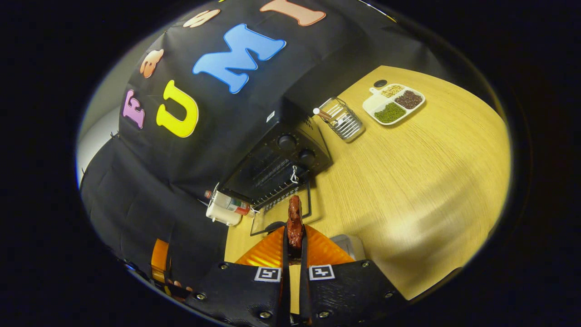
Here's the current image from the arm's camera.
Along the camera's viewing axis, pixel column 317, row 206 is 33.1 centimeters out.
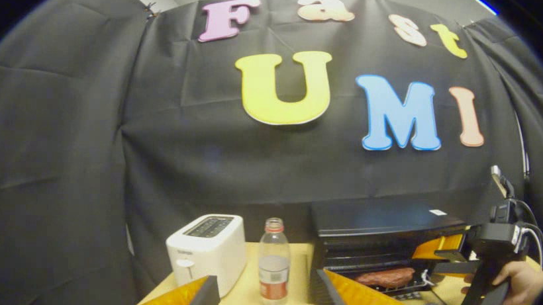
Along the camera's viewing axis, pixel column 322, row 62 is 72.0 centimeters out.
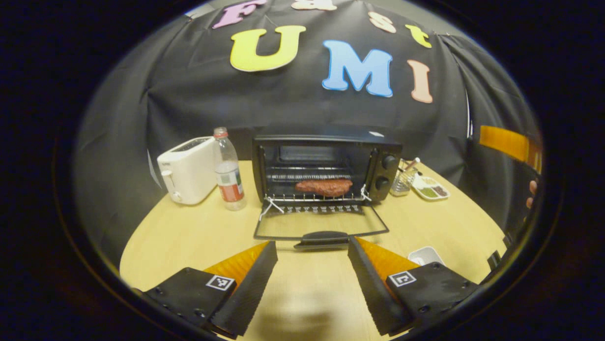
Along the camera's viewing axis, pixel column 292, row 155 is 59.7 centimeters out.
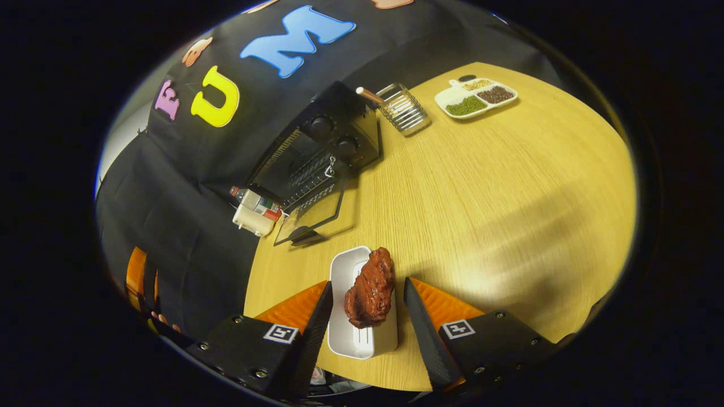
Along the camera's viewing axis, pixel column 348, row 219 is 33.4 centimeters out.
